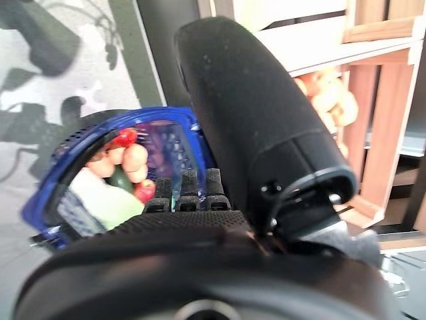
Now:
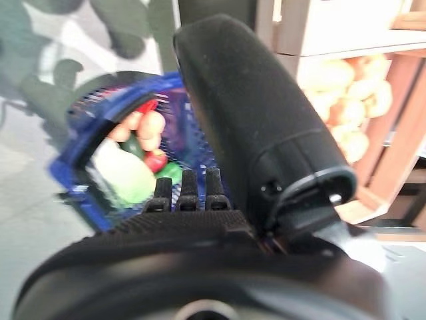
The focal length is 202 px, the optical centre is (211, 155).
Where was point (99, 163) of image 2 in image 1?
[83, 202]
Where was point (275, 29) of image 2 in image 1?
hidden
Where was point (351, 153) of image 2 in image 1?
hidden
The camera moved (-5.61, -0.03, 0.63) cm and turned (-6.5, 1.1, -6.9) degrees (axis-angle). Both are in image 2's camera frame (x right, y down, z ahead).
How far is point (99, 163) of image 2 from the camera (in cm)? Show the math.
Same point in image 1: (83, 202)
Lens distortion: small
Without the rotation = (83, 202) rotated by (6.5, -1.1, 6.9) degrees = (76, 163)
Shift in x = 76 - 99 = -23 px
Pixels from centre = 76 - 211 = -135 px
Depth = (focal length · move right - pixels from centre · move ahead) / shift = (202 · (-5.61) - (-135) · 0.63) / (-23) = (-1133.22 - (-85.05)) / (-23) = -1048.17 / (-23) = 45.6 cm
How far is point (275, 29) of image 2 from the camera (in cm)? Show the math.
Same point in image 1: hidden, so can't triangulate
Depth ≈ 27.6 cm
